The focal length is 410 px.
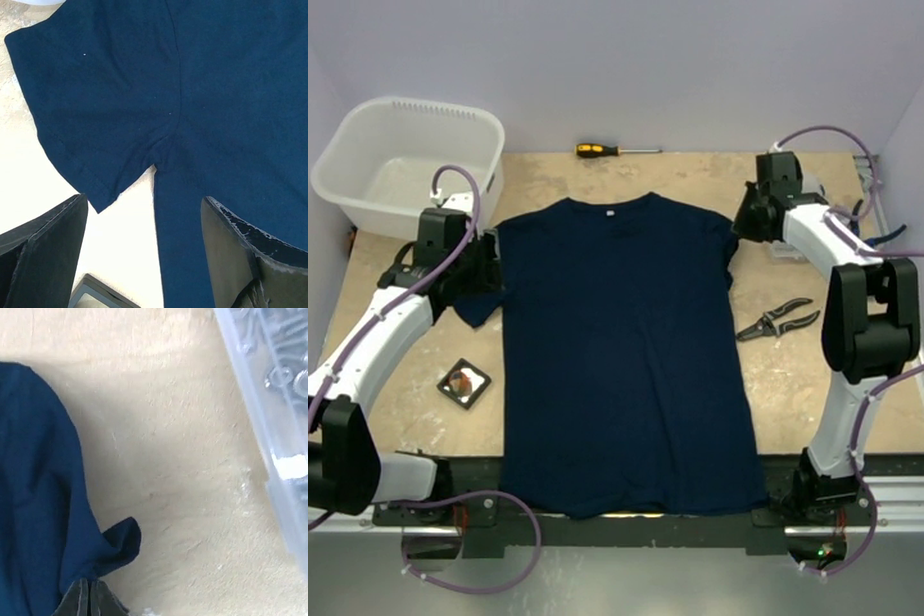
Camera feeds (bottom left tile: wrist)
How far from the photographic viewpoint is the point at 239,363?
8.03 inches

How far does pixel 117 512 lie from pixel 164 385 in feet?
0.226

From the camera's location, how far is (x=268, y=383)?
203 millimetres

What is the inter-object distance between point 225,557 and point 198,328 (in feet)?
0.374

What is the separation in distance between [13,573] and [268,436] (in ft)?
0.483

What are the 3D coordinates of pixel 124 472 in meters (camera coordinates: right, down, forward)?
(-0.016, 0.006, 0.215)

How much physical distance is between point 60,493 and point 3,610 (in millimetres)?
74

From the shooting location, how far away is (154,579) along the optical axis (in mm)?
214

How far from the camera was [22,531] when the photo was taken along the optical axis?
0.211m

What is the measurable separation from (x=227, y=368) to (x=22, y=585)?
0.153 meters

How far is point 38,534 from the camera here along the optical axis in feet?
0.683

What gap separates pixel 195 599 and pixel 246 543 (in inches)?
1.52

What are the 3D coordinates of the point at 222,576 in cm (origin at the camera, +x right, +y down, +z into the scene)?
(3.4, 5.8, 21.1)

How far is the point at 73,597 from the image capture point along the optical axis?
0.115 metres

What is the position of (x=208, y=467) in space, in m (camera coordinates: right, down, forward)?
(0.026, 0.003, 0.210)

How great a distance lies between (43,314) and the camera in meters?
0.218

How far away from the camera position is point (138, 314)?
21.2 cm

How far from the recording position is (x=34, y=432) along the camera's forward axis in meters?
0.211
